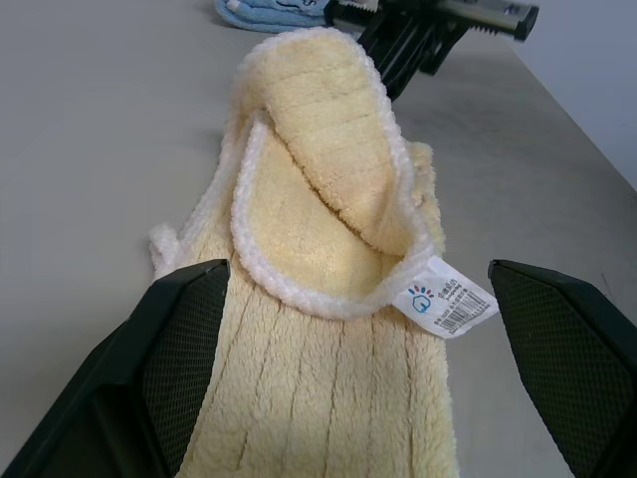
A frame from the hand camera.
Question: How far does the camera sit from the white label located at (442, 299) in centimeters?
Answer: 14.5 cm

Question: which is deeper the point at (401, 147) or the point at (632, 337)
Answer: The point at (401, 147)

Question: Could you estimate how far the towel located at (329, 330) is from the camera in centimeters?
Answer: 14.8 cm

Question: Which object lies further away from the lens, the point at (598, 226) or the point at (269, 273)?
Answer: The point at (598, 226)

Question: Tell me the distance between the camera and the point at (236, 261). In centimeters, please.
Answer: 16.1 cm

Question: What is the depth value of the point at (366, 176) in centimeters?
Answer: 18.3 cm

